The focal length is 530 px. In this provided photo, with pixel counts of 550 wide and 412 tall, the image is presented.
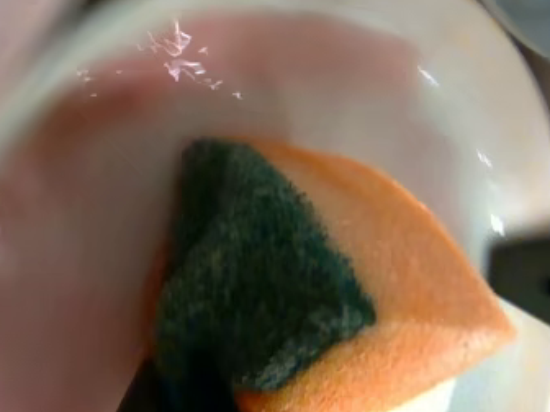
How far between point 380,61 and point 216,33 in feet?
0.16

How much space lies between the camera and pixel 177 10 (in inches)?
3.76

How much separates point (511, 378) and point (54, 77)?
18.2 centimetres

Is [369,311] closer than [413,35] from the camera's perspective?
Yes

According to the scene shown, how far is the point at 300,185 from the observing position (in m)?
0.12

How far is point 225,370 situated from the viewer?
9.9 cm

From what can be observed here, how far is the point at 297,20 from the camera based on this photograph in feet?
0.38

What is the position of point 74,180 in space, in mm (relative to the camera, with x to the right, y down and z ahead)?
(-36, -5, 91)

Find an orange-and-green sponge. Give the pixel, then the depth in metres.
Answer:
(329,293), 0.105 metres

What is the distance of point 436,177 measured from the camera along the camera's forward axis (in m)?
0.16

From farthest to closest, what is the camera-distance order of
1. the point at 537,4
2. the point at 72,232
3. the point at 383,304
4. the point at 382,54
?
the point at 537,4 → the point at 382,54 → the point at 383,304 → the point at 72,232

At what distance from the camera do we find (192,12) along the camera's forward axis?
98 millimetres

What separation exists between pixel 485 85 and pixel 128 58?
11.1 cm

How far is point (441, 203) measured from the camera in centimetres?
16.7

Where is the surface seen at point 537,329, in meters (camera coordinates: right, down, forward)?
(0.087, 0.042, 0.197)

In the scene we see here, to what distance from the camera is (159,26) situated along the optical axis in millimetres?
94

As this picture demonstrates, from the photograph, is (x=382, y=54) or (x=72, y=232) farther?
(x=382, y=54)

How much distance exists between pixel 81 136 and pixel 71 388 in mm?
50
